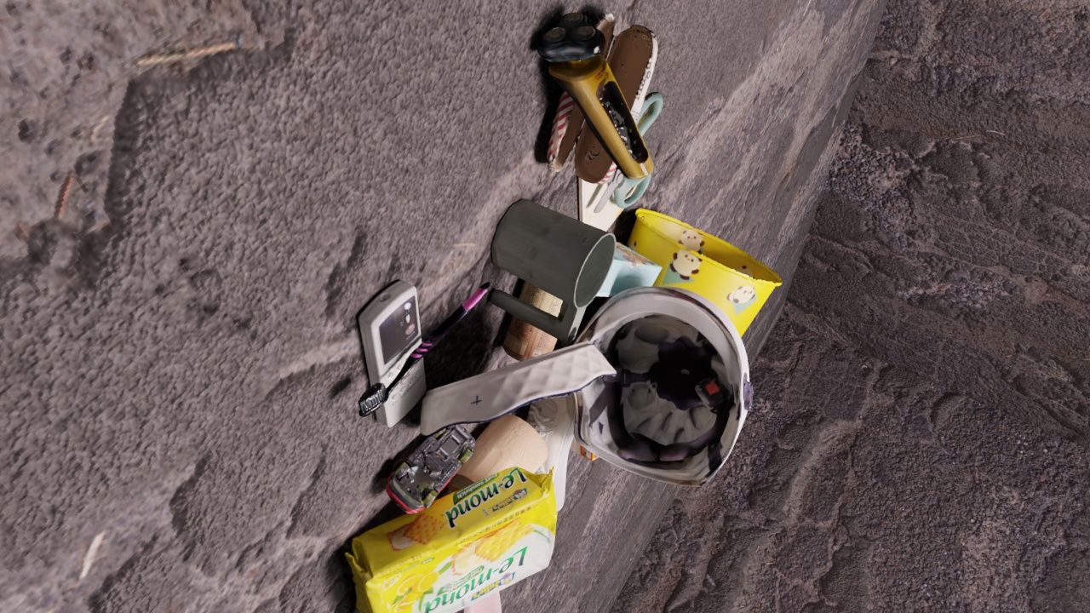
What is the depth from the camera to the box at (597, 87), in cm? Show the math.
Edges: (585, 15), (586, 181)
Real span parallel to the image plane ≈ 16.8 cm
Span in the image = √((586 − 585)² + (181 − 15)²) = 166 px
Focal length ≈ 780 px
Distance from the camera = focal length × real span ÷ span in the image = 780 × 16.8 ÷ 166 = 78.9 cm
